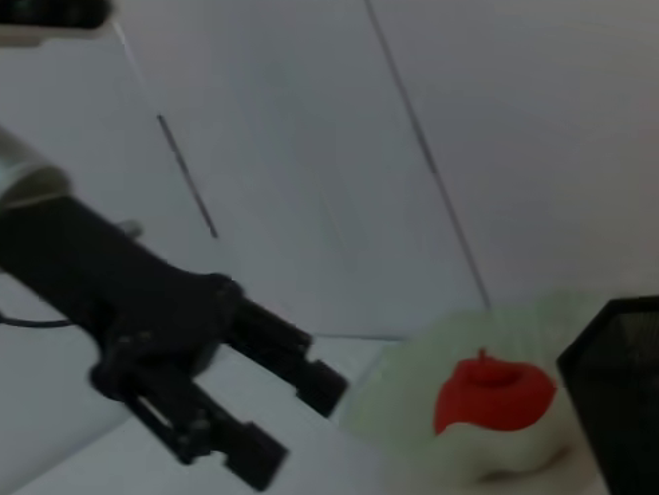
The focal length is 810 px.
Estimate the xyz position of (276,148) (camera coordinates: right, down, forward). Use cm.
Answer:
(-5.4, -10.1, 81.9)

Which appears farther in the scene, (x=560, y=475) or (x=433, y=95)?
(x=433, y=95)

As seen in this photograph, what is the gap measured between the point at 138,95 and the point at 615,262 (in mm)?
572

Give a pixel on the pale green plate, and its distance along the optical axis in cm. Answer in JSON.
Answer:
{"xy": [403, 399], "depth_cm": 59.5}

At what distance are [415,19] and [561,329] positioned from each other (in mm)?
256

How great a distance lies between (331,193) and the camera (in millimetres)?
791

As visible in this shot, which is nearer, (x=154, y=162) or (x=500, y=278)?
(x=500, y=278)

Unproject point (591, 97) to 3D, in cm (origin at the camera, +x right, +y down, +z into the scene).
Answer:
(17.4, -10.0, 54.9)

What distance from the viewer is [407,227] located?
737 millimetres

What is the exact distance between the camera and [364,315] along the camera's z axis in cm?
84.5

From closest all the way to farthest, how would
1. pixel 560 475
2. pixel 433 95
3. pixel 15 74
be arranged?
1. pixel 560 475
2. pixel 433 95
3. pixel 15 74

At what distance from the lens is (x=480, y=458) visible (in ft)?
1.622

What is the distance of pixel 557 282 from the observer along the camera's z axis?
64.2 centimetres

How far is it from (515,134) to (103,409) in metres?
0.558

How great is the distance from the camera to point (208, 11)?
79.6cm

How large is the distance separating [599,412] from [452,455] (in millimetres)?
122

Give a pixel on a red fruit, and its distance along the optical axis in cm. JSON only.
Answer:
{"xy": [490, 392], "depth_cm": 50.6}

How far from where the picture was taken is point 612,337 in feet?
1.375

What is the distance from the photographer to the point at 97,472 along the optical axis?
0.802 m
